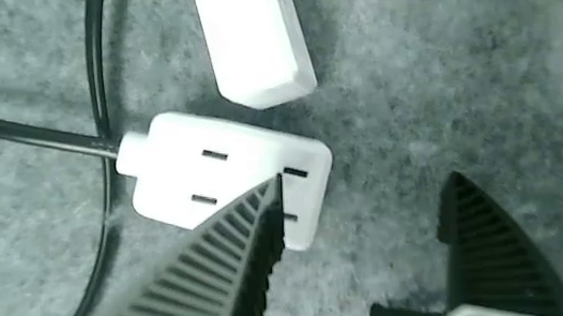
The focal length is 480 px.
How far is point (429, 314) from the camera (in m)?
0.145
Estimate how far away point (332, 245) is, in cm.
15.0
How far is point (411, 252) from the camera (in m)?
0.149
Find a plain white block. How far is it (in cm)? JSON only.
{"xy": [247, 8], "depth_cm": 12.1}
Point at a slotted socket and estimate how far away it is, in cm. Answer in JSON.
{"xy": [219, 180], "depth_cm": 12.8}
